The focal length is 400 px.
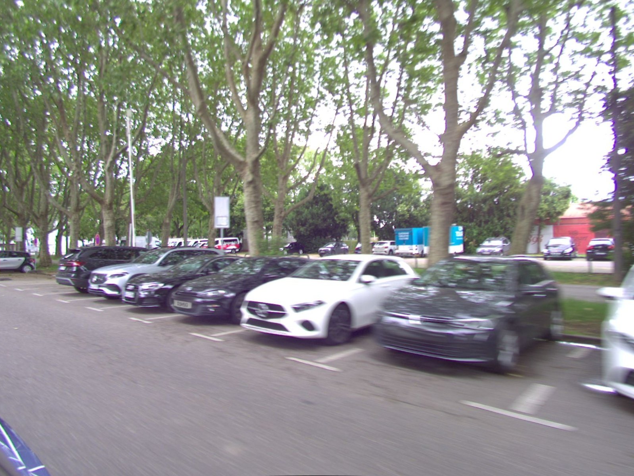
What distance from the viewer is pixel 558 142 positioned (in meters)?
16.9

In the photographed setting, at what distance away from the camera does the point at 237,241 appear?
2316 inches

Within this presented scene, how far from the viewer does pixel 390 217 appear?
131ft

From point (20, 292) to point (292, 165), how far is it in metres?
19.6

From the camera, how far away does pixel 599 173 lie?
1543cm

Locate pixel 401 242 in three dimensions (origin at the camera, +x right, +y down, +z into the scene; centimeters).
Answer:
(758, 34, 3543)

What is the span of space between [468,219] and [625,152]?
2389 cm

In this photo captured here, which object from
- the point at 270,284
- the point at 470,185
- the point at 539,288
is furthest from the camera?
the point at 470,185

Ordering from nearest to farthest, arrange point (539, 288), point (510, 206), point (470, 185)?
point (539, 288) → point (510, 206) → point (470, 185)

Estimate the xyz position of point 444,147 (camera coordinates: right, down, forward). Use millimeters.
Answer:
(3250, -2250, 10063)

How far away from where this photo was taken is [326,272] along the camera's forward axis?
8551 mm

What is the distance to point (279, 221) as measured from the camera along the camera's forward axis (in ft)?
80.9

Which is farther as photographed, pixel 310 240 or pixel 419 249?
pixel 310 240

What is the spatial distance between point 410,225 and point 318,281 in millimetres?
34649

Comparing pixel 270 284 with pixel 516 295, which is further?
pixel 270 284

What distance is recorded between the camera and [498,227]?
3420cm

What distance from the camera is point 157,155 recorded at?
45.5 metres

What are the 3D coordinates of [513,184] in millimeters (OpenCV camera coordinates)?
(16828, -4469, 33730)

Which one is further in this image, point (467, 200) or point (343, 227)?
point (343, 227)

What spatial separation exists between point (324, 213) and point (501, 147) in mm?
29605

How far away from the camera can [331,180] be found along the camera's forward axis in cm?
4508

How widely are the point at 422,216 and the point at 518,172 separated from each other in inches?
674

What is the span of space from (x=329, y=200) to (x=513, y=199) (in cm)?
2272
